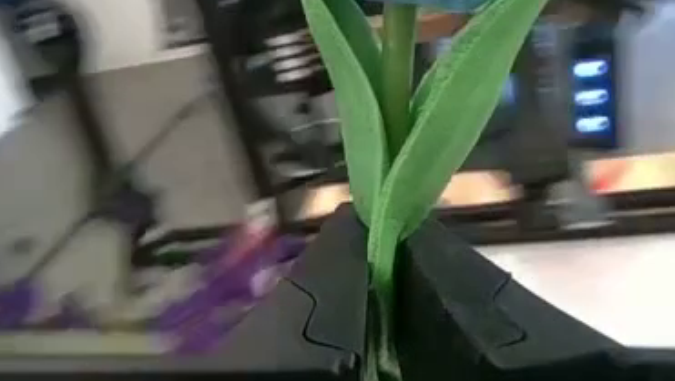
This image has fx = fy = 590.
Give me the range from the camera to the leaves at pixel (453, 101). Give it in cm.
About 8.8 centimeters

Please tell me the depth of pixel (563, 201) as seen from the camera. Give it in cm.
About 82.4 centimeters

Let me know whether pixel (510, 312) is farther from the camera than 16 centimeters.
No

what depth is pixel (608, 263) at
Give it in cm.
About 75.5 centimeters

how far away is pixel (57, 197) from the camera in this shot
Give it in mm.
About 3318 millimeters

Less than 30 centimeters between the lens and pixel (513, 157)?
No

